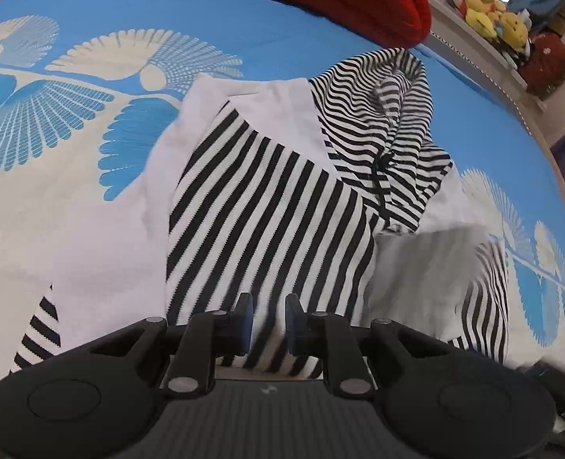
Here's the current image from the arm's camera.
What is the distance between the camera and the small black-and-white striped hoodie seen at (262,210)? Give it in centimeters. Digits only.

23.9

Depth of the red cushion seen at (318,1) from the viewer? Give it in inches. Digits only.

18.9

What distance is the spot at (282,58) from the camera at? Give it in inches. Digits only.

14.8

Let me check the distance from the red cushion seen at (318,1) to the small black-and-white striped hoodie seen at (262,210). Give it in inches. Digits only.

21.0

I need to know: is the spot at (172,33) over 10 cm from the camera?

yes

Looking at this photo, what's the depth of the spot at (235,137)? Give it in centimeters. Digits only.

25.0

